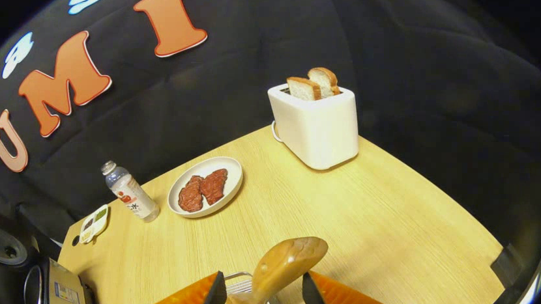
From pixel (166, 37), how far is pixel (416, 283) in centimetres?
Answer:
83 cm.
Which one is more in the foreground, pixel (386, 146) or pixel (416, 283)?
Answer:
Pixel (416, 283).
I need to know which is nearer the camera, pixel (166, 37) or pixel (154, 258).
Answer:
Pixel (154, 258).
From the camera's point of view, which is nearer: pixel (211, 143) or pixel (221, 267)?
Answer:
Pixel (221, 267).
